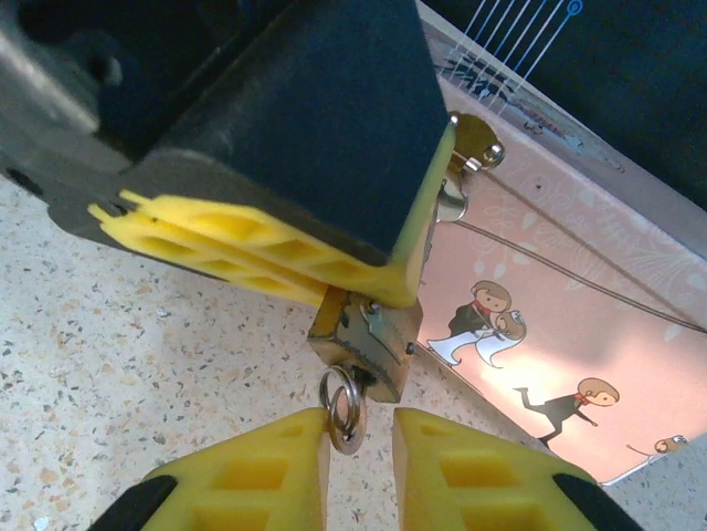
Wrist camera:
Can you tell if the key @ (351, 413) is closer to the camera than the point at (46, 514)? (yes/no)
yes
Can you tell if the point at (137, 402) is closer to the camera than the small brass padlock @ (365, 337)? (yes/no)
no
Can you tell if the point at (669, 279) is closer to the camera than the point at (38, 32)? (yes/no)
no
